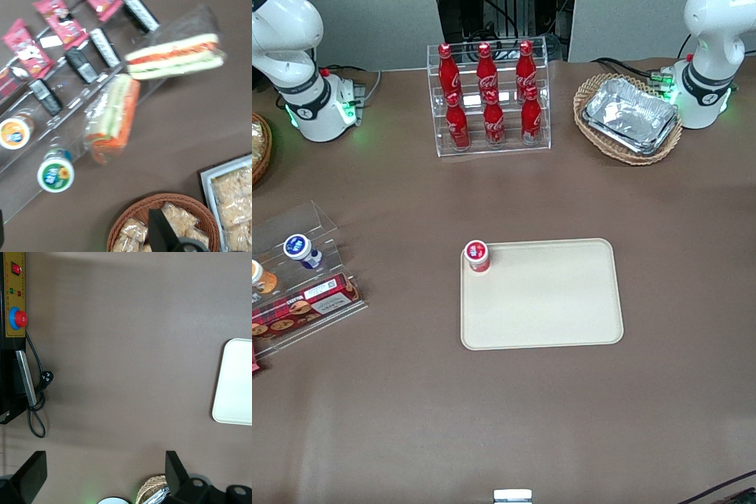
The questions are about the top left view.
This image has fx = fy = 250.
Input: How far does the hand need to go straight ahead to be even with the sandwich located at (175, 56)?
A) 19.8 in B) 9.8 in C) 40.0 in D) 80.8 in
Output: B
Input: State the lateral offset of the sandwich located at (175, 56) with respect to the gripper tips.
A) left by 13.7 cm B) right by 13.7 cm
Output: B
